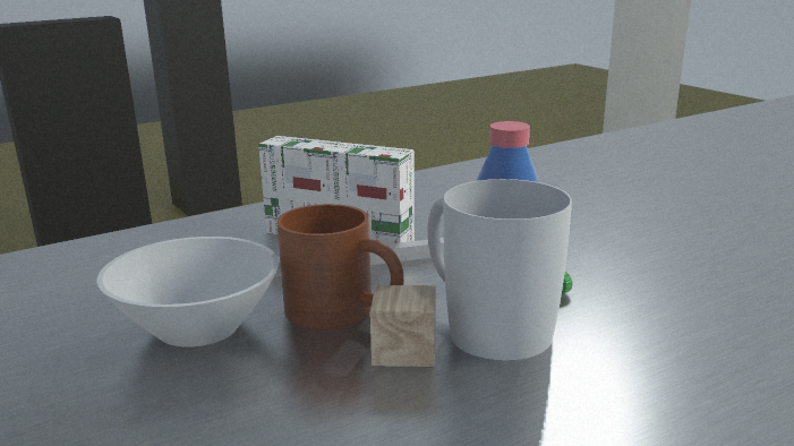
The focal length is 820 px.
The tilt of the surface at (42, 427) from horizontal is 0 degrees.
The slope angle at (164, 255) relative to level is 60 degrees.
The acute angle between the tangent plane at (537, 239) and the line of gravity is 1 degree.
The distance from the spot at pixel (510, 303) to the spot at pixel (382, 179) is 23.1 centimetres.
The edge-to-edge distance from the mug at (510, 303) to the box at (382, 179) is 9.7 centimetres.
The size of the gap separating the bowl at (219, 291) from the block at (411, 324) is 7.4 centimetres.
